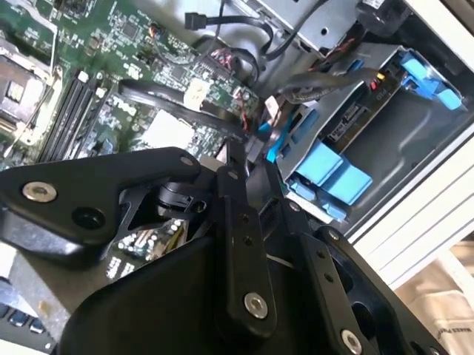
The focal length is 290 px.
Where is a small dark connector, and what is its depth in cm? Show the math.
Location: (195, 21)
Endpoints: (185, 21), (207, 21)
Size in the image = 207 - 185 = 22 px
Real size ≈ 1.9 cm
Distance = focal length · real size / size in the image = 290 · 1.9 / 22 = 25.0 cm
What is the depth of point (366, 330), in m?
0.089
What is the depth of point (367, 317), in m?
0.091
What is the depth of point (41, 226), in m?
0.061
